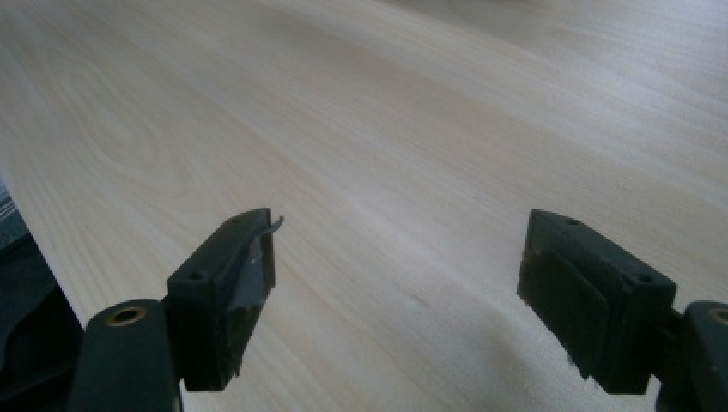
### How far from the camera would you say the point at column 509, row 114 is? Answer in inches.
~6.8 inches.

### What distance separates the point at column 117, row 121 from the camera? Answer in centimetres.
~21.7 centimetres.

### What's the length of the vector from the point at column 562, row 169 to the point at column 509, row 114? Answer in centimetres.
~3.7 centimetres.

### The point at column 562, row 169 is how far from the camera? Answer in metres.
~0.154 metres.

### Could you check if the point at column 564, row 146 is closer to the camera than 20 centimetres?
Yes.

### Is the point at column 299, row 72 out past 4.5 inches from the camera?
Yes.

